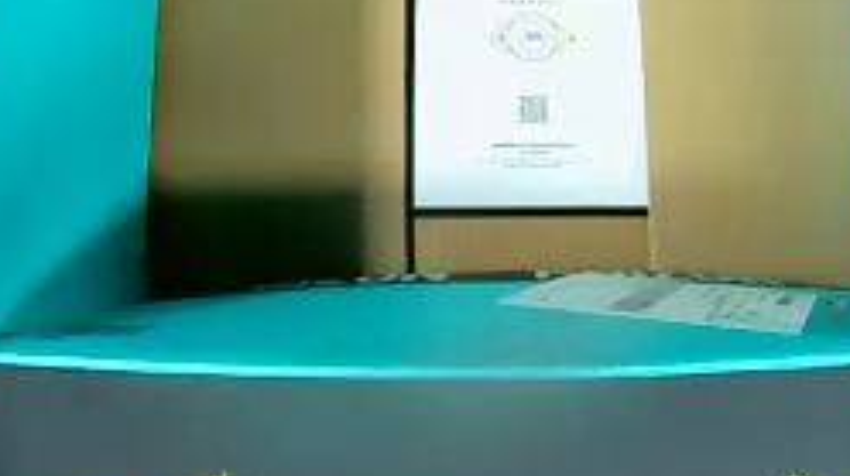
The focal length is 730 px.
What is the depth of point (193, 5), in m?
0.34
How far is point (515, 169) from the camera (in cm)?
34.8
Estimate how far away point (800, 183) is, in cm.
34.8
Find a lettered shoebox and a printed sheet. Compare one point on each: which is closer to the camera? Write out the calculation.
Lettered shoebox: pixel (70, 11), depth ≈ 25.5 cm
Printed sheet: pixel (529, 46), depth ≈ 34.7 cm
Comparison: 25.5 < 34.7
Answer: lettered shoebox
